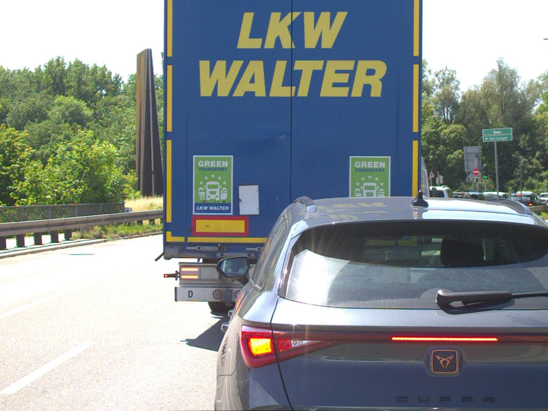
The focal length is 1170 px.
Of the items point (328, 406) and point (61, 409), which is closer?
point (328, 406)

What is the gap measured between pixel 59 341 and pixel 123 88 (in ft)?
8.44

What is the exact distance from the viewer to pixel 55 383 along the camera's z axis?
921cm

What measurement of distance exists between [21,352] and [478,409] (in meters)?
7.45

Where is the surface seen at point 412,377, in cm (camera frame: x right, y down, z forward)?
(49, 61, 419)

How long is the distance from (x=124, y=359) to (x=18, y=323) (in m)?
3.17

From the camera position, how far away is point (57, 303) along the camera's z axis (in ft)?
51.0

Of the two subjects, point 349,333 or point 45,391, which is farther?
point 45,391

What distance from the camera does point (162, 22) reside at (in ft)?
37.9

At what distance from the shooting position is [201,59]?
38.1 feet

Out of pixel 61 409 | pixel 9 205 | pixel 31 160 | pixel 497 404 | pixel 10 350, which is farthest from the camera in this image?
pixel 31 160

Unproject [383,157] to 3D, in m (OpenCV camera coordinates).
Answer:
(1.06, -0.46, 11.42)

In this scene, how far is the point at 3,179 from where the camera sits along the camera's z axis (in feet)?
150

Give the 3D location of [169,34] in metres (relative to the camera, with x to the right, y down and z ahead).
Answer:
(-1.03, -1.68, 11.59)

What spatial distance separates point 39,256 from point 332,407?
74.9 feet

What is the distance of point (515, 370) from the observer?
417 cm

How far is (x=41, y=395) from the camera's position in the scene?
28.1ft

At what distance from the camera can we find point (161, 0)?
38.0 ft

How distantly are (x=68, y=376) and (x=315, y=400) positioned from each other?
18.4 ft

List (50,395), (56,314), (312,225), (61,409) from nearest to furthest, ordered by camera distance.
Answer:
1. (312,225)
2. (61,409)
3. (50,395)
4. (56,314)

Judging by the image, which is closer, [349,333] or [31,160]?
[349,333]

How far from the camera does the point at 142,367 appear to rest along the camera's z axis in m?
9.98

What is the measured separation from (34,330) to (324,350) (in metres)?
8.80
